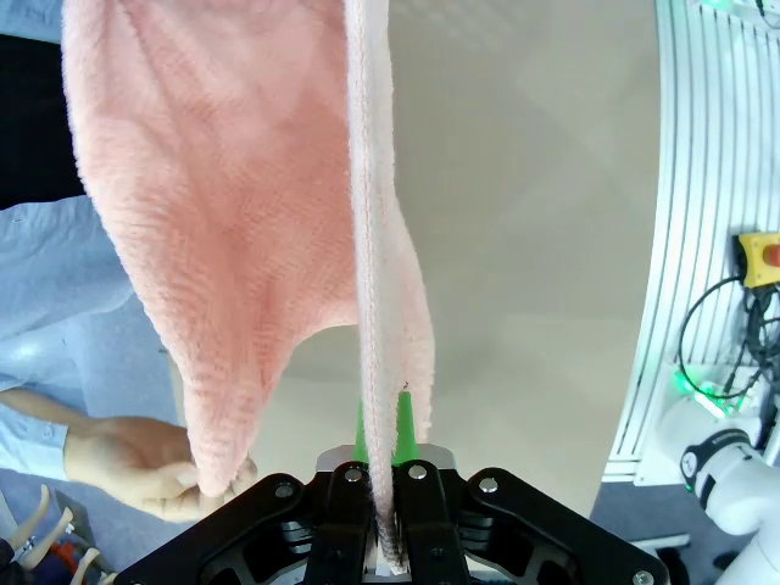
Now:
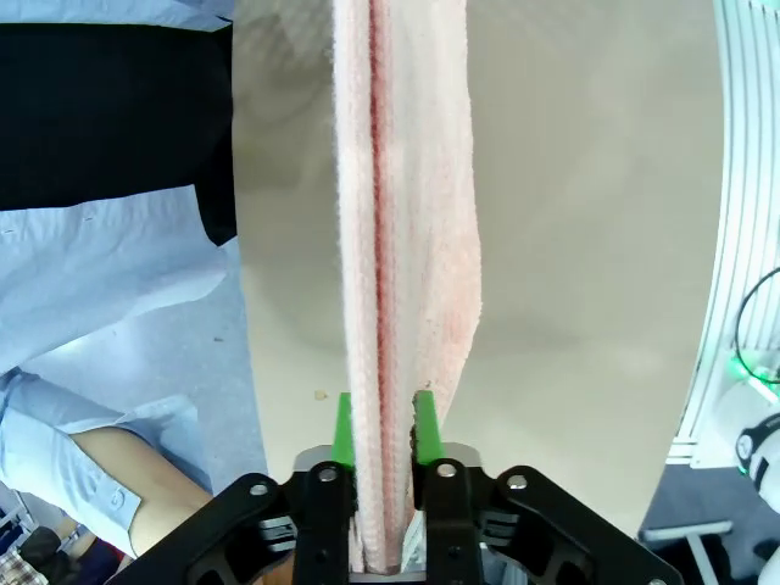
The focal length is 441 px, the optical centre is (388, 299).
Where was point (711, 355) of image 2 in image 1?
[653, 369]
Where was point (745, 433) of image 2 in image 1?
[689, 450]
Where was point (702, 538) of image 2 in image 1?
[659, 551]
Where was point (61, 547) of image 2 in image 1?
[15, 558]
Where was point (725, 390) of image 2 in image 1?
[669, 406]
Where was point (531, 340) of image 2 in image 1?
[450, 354]
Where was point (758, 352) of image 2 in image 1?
[704, 367]
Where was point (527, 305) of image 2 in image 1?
[444, 317]
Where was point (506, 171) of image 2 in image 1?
[421, 178]
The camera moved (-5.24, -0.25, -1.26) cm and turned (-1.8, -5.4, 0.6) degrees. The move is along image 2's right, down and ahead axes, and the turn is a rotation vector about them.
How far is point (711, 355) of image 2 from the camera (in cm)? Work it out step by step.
Same point in image 1: (653, 369)
Lens distortion: too large to triangulate
Depth by eye: about 59.1 cm
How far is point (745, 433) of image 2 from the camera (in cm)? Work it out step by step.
Same point in image 1: (689, 450)
Lens distortion: too large to triangulate
Depth by eye: about 50.3 cm
